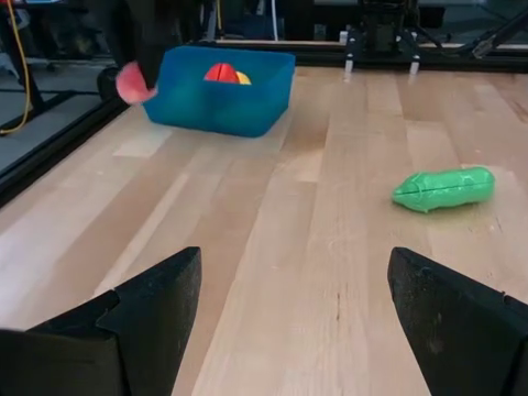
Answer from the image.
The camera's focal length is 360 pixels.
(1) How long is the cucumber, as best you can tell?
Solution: 84 mm.
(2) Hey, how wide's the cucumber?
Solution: 30 mm.
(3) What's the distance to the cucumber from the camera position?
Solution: 292 mm.
